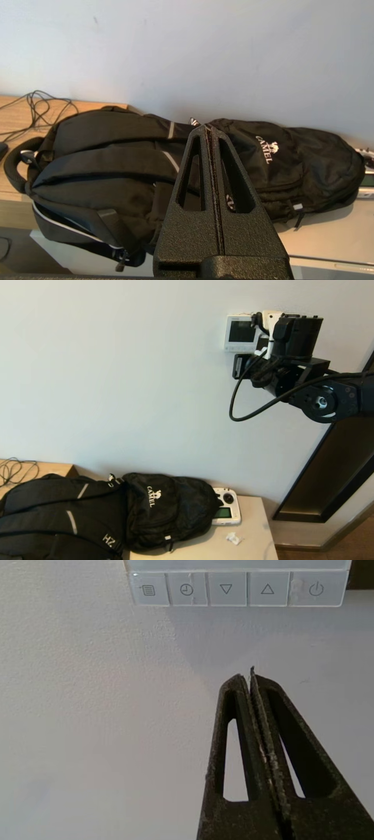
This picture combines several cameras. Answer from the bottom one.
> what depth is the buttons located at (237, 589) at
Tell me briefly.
144 mm from the camera.
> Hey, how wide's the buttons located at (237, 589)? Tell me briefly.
Something like 15 mm.
